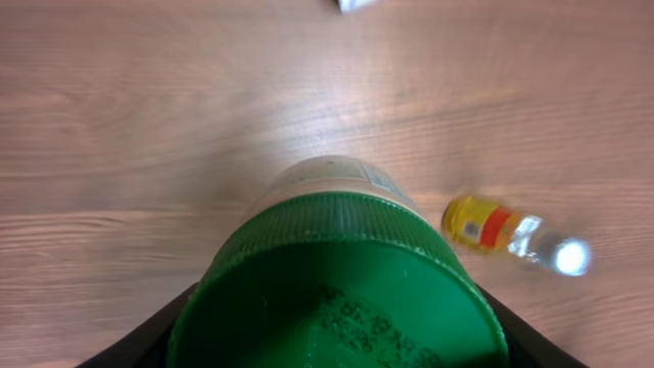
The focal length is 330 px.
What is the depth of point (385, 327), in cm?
6.4
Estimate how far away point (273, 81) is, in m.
0.372
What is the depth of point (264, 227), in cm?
6.7
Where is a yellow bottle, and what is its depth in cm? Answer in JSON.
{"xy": [484, 225], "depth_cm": 34.3}
